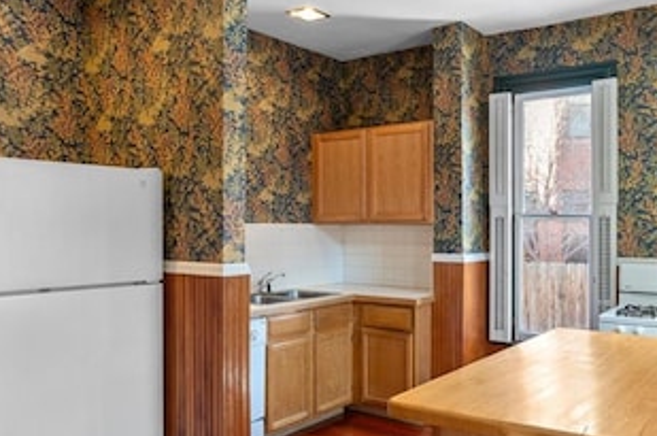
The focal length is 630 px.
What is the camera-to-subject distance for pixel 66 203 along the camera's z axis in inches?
105

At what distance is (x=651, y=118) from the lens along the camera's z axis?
3.70 m

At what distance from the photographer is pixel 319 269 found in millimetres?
5012

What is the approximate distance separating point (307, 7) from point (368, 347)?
2.29m

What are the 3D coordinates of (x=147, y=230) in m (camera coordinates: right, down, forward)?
(-0.80, 0.06, 2.92)

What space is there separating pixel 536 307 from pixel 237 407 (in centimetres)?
231

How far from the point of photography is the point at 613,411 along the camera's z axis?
1.37 meters

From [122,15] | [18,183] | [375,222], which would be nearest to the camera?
[18,183]

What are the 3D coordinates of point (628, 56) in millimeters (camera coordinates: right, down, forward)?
(1897, -1019, 3796)

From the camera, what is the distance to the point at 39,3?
132 inches

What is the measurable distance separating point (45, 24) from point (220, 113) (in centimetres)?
125

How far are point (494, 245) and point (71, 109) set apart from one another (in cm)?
276

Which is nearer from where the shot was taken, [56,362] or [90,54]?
[56,362]

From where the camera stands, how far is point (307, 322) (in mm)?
3987

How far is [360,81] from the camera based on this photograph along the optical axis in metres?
5.15

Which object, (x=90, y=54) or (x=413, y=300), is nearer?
(x=90, y=54)

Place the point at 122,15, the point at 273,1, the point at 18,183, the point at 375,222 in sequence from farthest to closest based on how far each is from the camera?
the point at 375,222 > the point at 273,1 > the point at 122,15 > the point at 18,183

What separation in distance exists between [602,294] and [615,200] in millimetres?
599

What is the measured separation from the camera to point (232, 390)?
9.13ft

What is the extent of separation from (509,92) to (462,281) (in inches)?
53.6

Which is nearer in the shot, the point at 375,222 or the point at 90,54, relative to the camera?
the point at 90,54

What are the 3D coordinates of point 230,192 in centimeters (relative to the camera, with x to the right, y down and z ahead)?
(-42, -11, 280)

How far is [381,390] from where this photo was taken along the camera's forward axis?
14.0 ft
